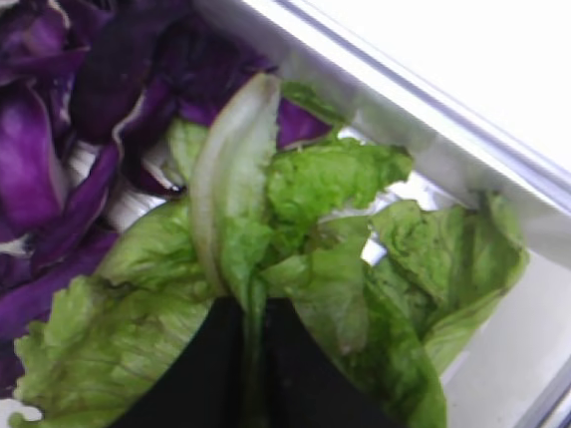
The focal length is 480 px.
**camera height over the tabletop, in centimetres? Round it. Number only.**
14

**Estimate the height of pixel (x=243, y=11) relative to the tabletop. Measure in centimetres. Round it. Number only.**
3

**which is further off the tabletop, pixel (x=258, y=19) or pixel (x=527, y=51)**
pixel (x=258, y=19)

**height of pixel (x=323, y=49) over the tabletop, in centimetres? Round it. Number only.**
3

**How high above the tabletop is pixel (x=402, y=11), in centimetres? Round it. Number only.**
0

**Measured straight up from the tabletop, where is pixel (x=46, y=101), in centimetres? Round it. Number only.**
2

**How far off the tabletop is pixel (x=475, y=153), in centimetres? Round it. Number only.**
3

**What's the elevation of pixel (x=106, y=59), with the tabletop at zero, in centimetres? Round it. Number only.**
3

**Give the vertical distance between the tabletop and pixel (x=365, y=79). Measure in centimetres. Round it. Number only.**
3

